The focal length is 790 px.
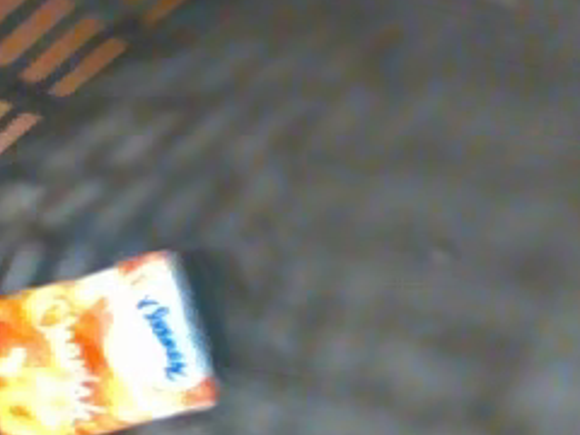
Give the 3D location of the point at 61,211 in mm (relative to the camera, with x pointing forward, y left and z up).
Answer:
(271, 81, 2)

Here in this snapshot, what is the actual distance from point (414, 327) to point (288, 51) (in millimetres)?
102

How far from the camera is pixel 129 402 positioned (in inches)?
10.06

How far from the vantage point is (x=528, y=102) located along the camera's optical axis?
26.9 cm

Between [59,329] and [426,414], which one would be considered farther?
[426,414]

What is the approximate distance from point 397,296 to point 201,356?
0.227ft

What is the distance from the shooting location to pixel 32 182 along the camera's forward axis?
0.886 ft

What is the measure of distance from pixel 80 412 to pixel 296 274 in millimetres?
87

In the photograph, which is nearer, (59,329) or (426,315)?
(59,329)

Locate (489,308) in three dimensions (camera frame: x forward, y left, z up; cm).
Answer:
(27.4, -6.5, -3.1)

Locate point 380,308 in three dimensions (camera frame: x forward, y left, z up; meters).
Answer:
(0.274, -0.030, -0.031)

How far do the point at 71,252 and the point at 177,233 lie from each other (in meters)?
0.039

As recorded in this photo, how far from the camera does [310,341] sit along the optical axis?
27.5 centimetres

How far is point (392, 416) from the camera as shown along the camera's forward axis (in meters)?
0.277

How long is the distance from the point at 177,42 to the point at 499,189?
117mm

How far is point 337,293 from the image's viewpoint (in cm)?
27.4

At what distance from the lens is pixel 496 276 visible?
0.273 m

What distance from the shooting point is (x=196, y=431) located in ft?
0.913

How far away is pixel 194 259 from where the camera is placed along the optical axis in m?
0.273

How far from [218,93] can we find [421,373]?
0.386 feet
